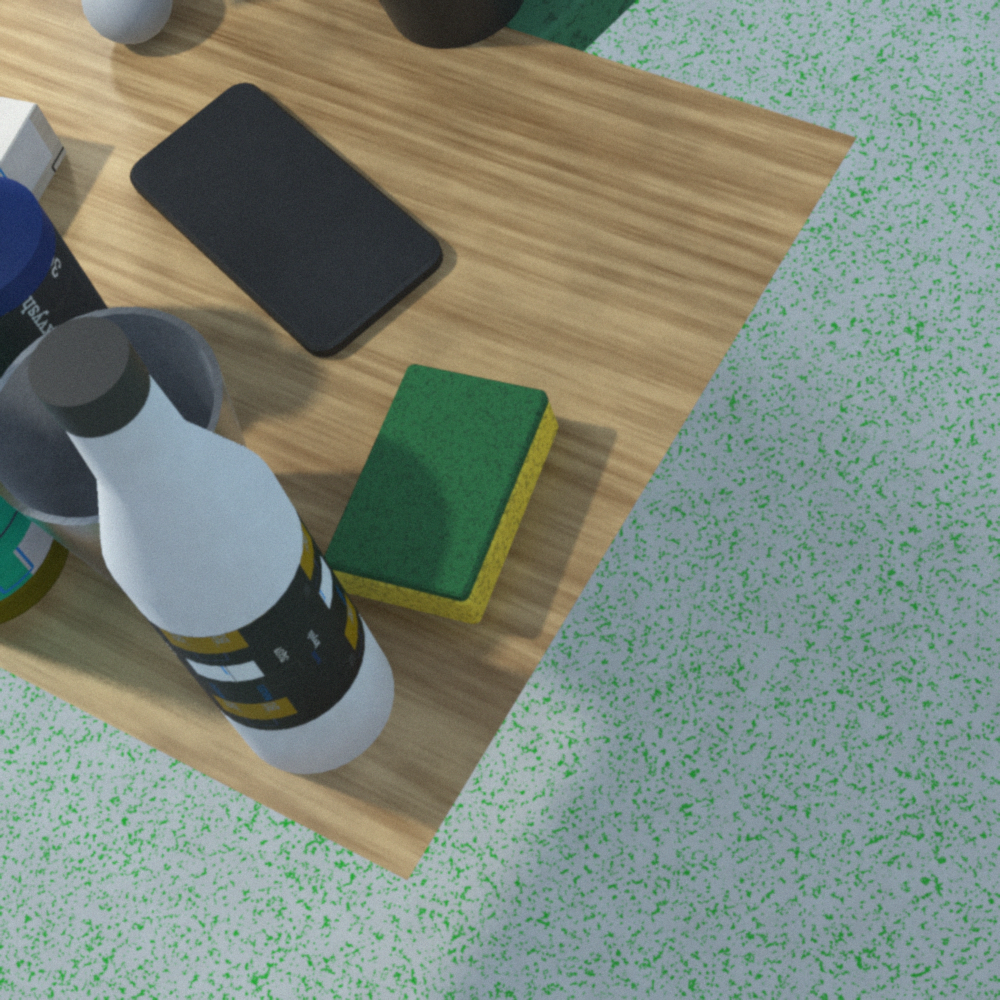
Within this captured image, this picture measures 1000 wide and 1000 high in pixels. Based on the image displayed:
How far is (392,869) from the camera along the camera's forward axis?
0.761m

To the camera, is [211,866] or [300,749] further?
[211,866]

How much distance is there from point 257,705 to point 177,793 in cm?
99.6

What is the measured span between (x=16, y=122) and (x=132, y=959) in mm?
877

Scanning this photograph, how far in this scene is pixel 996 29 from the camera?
1896mm

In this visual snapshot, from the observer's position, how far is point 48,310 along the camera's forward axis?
0.837 metres

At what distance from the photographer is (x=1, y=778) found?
1.744 meters

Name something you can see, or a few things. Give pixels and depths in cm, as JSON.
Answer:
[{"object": "phone", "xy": [286, 219], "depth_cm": 90.7}]

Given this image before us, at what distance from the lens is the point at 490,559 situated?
0.796 m

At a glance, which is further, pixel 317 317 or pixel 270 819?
pixel 270 819

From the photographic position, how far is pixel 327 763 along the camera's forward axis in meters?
0.781

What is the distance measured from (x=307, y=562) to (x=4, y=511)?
16.3 cm

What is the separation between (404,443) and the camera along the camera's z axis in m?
0.817

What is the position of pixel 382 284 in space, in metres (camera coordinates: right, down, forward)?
(-0.048, -0.088, 0.879)

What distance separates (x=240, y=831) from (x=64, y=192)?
820 millimetres

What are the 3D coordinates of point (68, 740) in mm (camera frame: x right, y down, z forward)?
(-349, 194, 1747)

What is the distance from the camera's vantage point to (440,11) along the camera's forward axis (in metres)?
0.919

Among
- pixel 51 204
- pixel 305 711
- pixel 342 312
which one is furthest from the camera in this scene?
pixel 51 204
